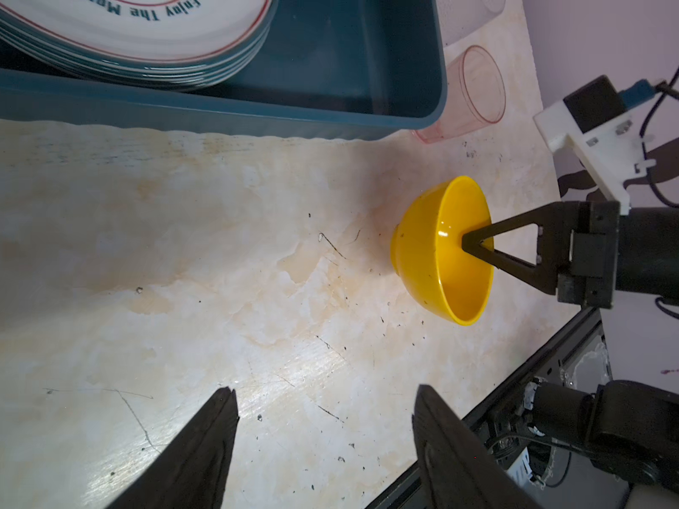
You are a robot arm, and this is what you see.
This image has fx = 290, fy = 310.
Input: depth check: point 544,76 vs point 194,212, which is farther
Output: point 544,76
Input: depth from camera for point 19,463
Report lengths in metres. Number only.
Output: 0.145
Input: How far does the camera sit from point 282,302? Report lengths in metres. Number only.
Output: 0.235
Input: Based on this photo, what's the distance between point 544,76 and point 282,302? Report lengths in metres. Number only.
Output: 0.679
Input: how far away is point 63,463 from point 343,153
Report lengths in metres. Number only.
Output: 0.289
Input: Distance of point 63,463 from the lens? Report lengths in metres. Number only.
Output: 0.155
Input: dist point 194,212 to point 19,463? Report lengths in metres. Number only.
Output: 0.160
